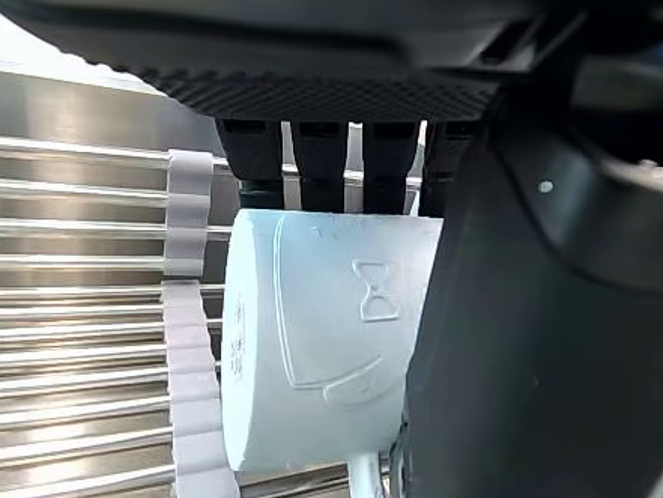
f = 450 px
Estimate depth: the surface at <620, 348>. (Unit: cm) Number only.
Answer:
4.5
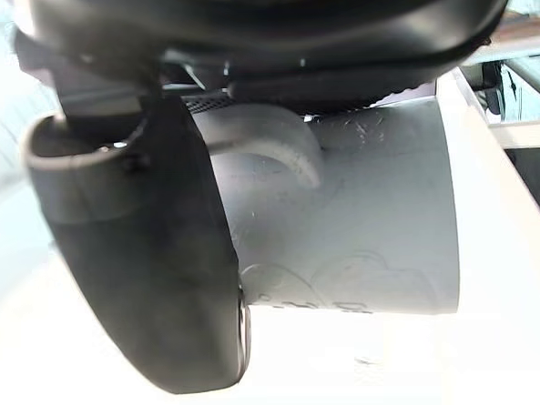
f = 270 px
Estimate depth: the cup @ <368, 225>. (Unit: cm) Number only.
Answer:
8.0
